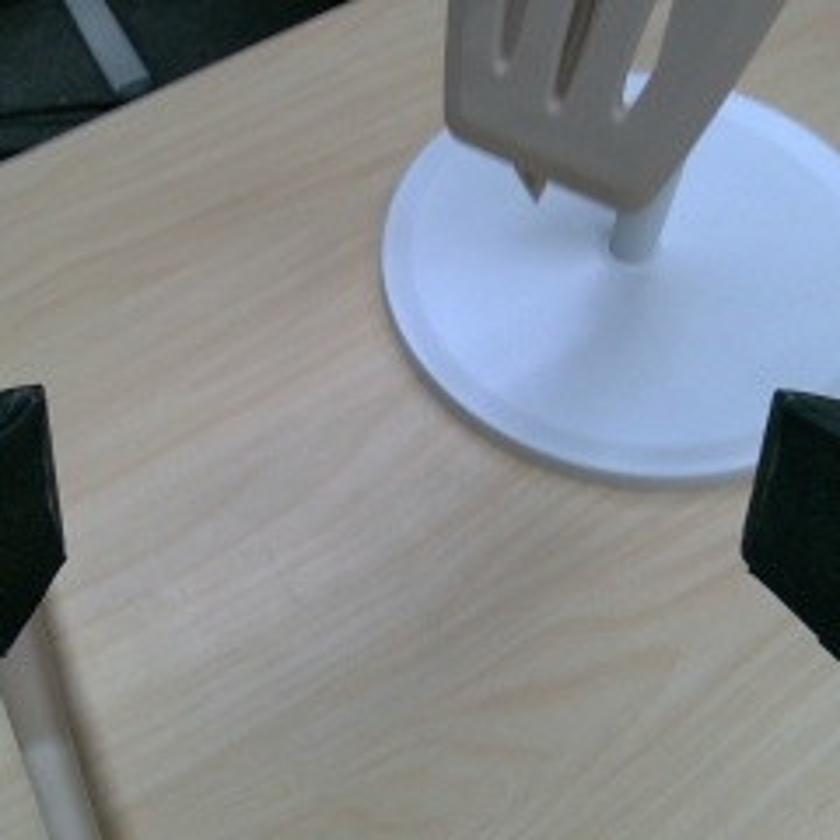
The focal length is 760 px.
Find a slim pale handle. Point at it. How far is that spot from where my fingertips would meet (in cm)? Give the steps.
Where the fingertips would meet: at (416, 434), depth ≈ 11.2 cm
Slim pale handle: at (54, 754), depth ≈ 25.1 cm
Ahead = object depth − fingertip depth = 25.1 − 11.2 = 13.9 cm
Right of the fingertips ≈ -10.8 cm
Down from the fingertips ≈ 10.9 cm
Distance = √(ahead² + right² + down²) = √(13.9² + (-10.8)² + 10.9²) = 20.7 cm
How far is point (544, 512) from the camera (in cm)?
28.0
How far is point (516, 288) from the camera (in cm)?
31.3
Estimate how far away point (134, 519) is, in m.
0.292
